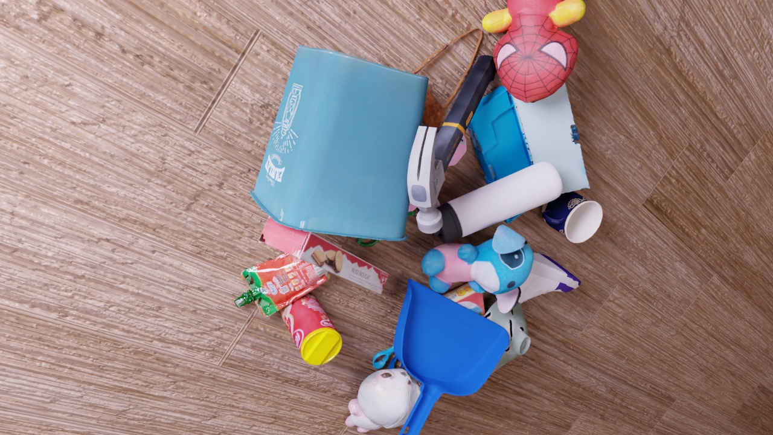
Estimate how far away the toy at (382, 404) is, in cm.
107.9
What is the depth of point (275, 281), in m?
0.868
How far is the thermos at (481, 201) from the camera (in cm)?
94.1
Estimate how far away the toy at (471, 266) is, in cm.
97.9
